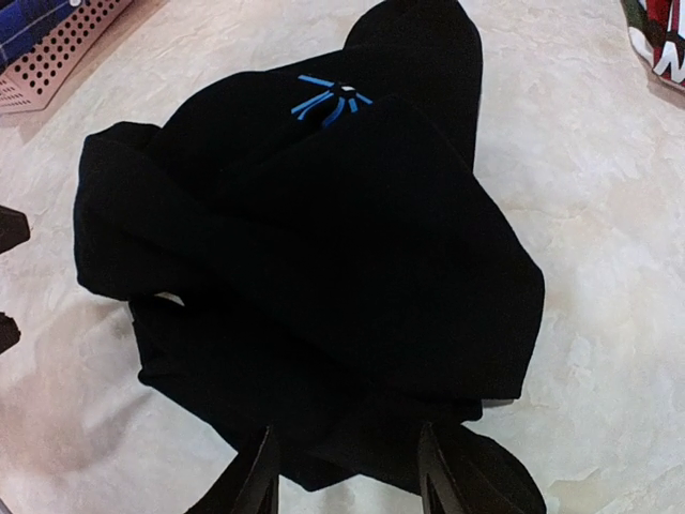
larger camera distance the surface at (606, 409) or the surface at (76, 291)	The surface at (76, 291)
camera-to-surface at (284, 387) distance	12.2 cm
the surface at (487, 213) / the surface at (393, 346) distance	6.5 cm
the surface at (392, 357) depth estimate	12.3 cm
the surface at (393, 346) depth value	12.4 cm
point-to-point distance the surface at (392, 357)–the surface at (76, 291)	23.8 cm
